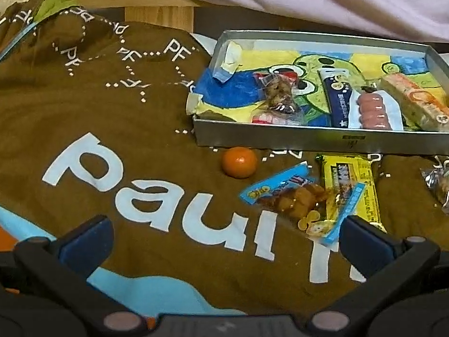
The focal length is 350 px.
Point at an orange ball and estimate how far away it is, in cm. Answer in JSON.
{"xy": [238, 162], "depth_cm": 32.9}
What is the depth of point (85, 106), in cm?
32.0
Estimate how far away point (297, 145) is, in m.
0.363
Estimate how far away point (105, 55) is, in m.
0.428
